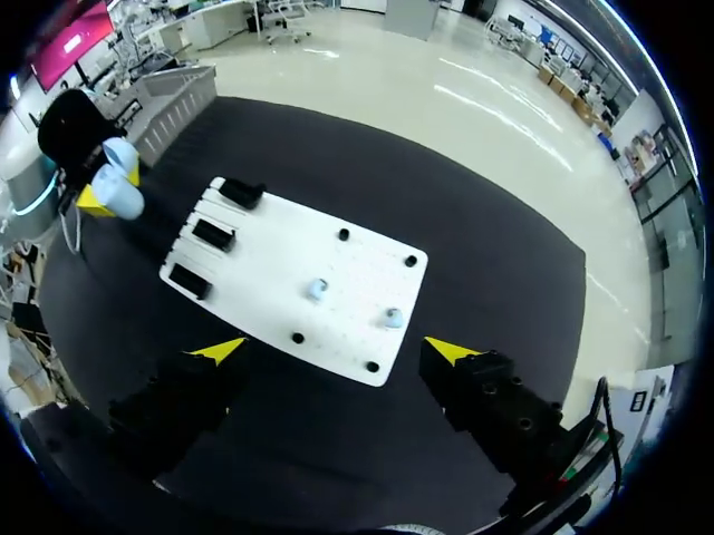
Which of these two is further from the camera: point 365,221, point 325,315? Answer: point 365,221
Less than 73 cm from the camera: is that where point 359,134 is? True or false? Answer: True
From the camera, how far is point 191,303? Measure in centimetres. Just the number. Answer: 23.1
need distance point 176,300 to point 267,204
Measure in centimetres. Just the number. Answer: 16.4
